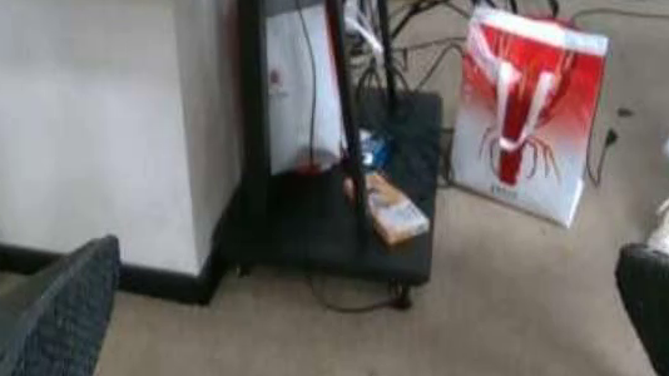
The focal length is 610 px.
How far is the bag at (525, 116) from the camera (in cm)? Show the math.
True size ≈ 27.9 cm
Endpoints: (458, 104), (590, 129)
Size in the image = √((590 − 458)² + (129 − 104)²) = 134 px
Depth = focal length × true size / size in the image = 610 × 27.9 / 134 = 127.0 cm
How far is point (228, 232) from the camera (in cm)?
118.0
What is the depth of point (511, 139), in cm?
131.6
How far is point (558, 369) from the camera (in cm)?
102.6
